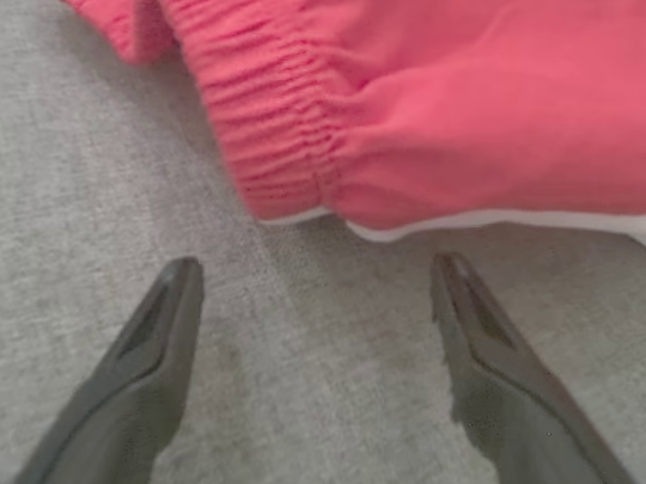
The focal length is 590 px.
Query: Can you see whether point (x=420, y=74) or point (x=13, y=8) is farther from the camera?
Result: Point (x=13, y=8).
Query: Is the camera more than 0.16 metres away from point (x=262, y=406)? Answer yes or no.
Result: No.
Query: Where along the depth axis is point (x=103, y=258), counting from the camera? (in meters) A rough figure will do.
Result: 0.11 metres.
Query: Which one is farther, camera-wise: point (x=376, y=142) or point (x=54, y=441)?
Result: Point (x=376, y=142).
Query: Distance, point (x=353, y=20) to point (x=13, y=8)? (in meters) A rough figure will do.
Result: 0.09 metres.
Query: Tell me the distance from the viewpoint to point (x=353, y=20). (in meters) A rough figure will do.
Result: 0.10 metres.
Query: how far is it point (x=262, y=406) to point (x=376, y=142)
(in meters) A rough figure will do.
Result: 0.05 metres.
